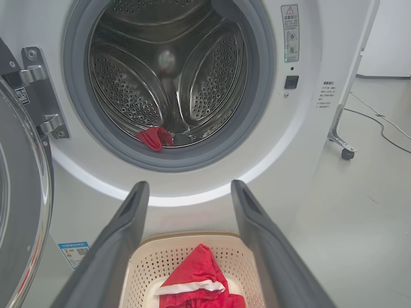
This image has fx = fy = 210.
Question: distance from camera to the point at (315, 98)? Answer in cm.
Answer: approx. 36.7 centimetres

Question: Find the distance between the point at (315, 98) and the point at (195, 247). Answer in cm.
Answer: approx. 38.3 centimetres

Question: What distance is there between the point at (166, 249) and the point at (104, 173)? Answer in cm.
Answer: approx. 23.0 centimetres

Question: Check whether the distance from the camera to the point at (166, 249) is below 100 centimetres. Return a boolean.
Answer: true

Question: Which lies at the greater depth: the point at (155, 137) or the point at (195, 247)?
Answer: the point at (195, 247)

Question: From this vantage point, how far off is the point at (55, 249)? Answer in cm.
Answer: approx. 45.2 centimetres

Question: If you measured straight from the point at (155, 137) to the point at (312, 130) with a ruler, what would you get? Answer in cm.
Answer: approx. 29.1 centimetres

